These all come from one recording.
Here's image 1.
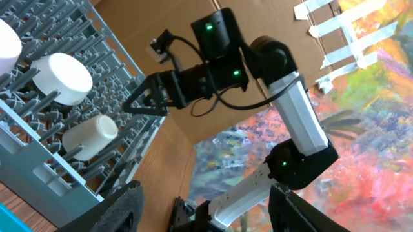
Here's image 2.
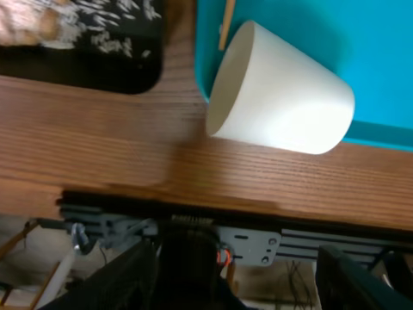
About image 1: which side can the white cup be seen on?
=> left
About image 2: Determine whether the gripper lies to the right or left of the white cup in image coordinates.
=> left
